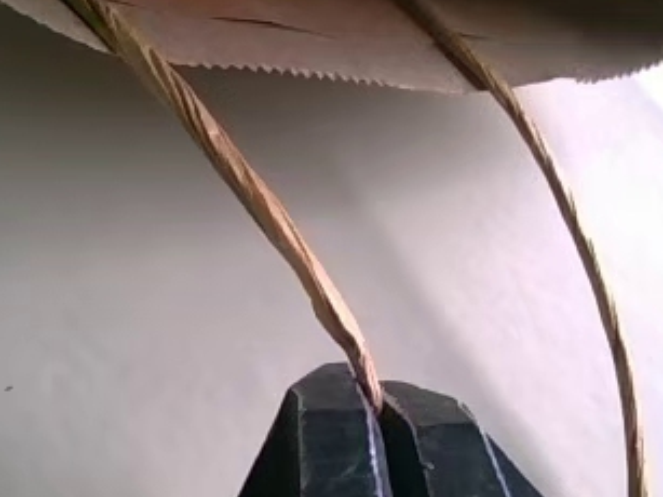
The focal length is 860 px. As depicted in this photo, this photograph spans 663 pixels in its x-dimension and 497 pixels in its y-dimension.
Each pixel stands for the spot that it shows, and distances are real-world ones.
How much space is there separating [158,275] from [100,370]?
19 millimetres

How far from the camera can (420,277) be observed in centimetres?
15.5

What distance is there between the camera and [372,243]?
0.155 meters

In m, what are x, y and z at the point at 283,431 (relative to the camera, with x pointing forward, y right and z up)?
(0.076, -0.004, -0.016)

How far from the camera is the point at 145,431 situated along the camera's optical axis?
4.70 inches

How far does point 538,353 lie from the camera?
0.158 metres

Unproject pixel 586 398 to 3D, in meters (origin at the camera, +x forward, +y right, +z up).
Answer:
(0.156, 0.047, -0.028)

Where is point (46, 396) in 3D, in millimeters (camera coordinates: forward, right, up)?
(117, -40, -21)

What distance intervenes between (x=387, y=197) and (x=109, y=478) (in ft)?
0.248

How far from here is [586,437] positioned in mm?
151

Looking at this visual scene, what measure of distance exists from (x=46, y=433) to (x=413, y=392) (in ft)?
0.186

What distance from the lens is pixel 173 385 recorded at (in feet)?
0.410

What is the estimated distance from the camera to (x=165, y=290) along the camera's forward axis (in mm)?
132

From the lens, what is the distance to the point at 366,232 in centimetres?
15.5

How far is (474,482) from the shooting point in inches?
2.73
